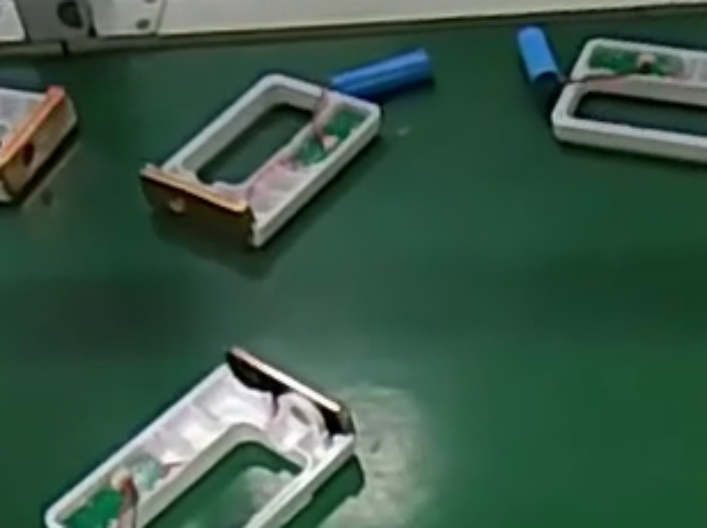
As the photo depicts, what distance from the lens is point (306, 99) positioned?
0.70 metres

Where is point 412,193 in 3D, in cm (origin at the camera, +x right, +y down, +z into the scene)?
(2.7, -3.2, 65.5)

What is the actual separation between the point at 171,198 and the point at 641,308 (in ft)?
0.70

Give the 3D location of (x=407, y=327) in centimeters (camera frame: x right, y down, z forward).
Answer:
(2.3, 2.7, 62.4)

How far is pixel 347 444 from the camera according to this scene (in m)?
0.53

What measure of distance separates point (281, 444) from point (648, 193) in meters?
0.21

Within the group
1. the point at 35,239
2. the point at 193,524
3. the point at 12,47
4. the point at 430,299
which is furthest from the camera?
the point at 12,47

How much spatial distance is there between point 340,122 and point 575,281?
0.438 feet

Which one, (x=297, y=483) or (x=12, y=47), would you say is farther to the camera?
(x=12, y=47)

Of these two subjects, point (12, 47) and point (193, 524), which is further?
point (12, 47)

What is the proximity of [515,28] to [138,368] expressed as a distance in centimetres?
25.0

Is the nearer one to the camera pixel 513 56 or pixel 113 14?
pixel 513 56

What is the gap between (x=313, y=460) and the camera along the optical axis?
521 millimetres

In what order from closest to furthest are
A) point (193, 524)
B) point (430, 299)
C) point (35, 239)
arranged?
point (193, 524) → point (430, 299) → point (35, 239)

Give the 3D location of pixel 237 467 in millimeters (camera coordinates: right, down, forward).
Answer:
(-42, 74, 528)

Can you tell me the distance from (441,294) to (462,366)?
0.03m

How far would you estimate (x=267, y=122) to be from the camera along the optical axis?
0.70 m

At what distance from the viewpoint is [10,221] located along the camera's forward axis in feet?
2.31

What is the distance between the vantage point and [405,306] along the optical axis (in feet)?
2.06

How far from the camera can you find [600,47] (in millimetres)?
694

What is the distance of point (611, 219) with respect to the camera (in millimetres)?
642

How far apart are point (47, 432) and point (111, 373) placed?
0.04 metres

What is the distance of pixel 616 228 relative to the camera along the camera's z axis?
0.64m
